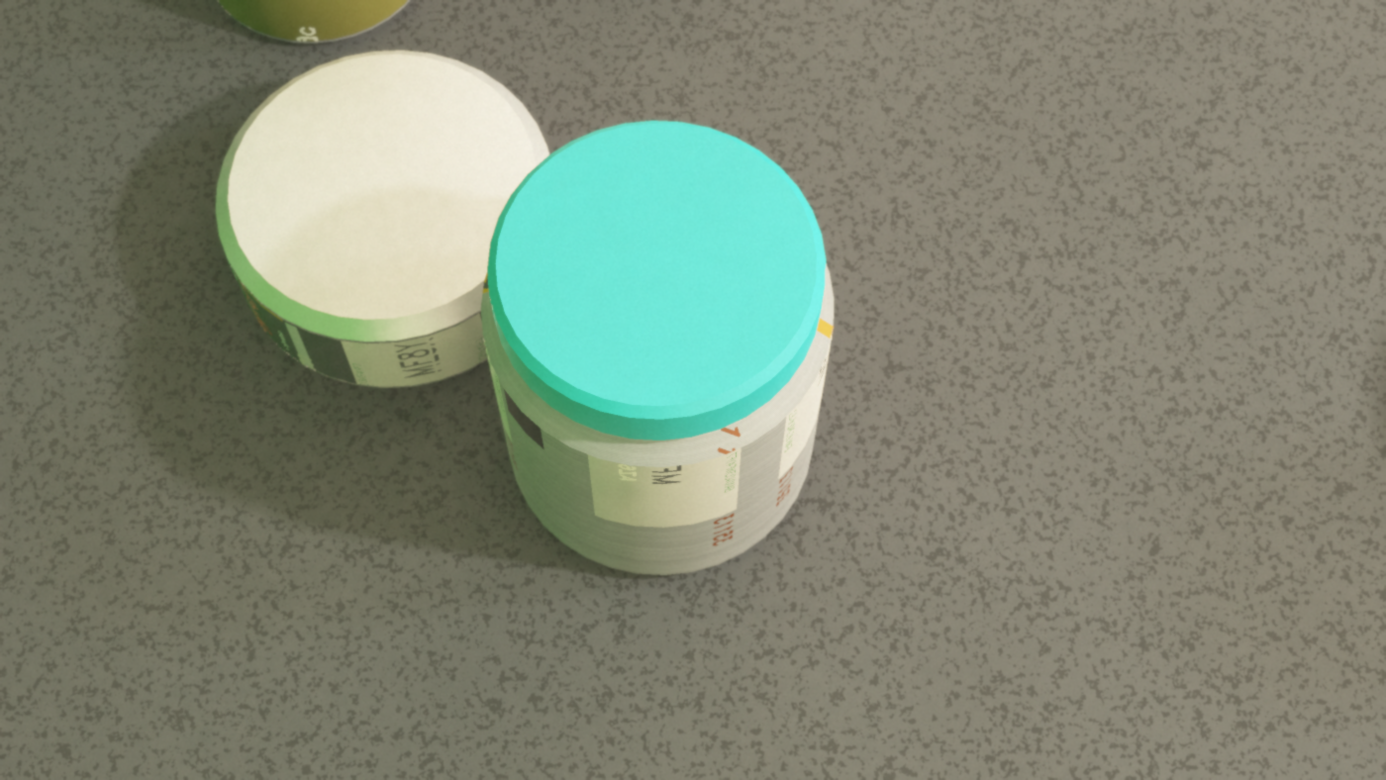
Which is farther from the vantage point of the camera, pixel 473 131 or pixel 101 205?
pixel 101 205

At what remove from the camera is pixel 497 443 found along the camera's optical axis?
46.8cm

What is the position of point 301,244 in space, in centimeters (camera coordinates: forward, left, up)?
(45.2, 9.6, 3.6)

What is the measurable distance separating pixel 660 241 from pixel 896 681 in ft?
0.426

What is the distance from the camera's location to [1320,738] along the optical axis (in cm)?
43.7

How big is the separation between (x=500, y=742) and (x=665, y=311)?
0.403 feet

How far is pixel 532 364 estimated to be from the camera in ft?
1.223

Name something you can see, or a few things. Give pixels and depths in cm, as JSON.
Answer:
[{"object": "jar", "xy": [657, 343], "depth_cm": 37.4}]

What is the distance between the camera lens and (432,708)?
43.9 cm

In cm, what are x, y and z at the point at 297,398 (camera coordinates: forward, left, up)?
(47.3, 10.2, -0.2)

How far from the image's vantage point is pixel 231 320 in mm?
482

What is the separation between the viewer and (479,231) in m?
0.453

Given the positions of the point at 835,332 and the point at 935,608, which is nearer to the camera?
the point at 935,608

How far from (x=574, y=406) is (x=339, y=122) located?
13.5cm

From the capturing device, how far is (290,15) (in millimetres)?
502

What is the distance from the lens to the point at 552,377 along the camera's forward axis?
1.217 feet

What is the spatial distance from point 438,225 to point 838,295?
108mm
